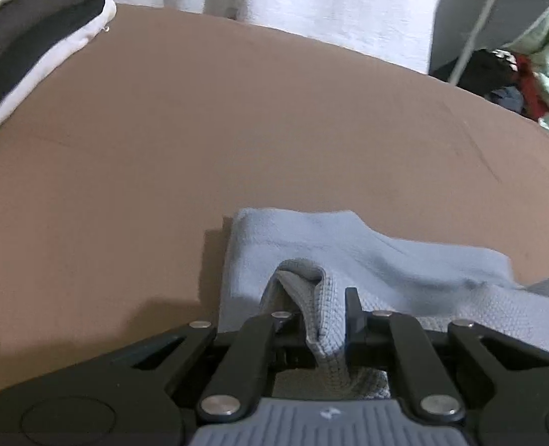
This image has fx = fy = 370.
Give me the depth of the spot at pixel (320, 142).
Estimated at 43.5 centimeters.
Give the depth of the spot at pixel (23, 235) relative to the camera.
The depth is 26.8 centimeters.
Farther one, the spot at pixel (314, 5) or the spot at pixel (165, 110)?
That would be the spot at pixel (314, 5).
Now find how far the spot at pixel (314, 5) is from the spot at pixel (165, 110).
About 50.4 centimeters.
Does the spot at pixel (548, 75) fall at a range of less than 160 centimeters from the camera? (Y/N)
Y
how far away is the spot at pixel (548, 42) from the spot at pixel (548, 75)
About 10.4 centimeters apart.
